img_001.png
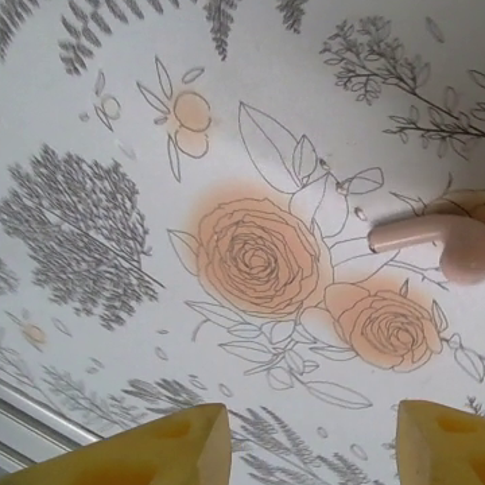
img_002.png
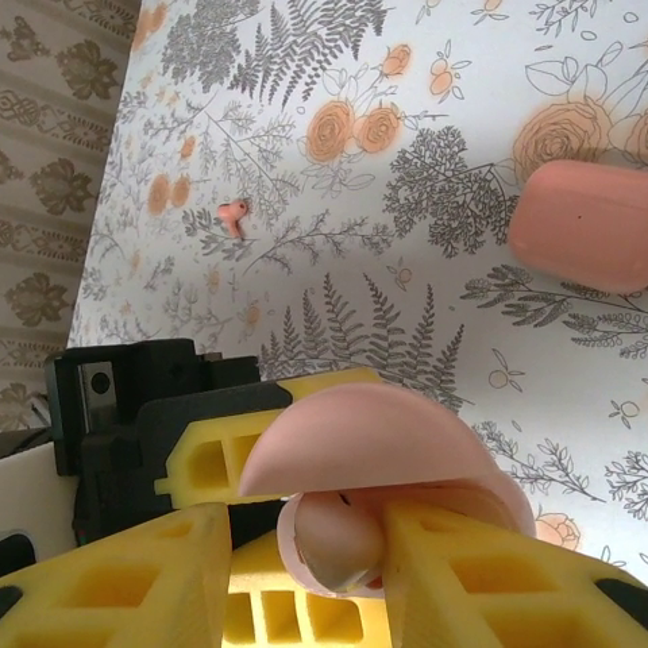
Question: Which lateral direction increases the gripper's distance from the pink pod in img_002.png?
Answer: left

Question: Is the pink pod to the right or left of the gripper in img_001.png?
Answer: right

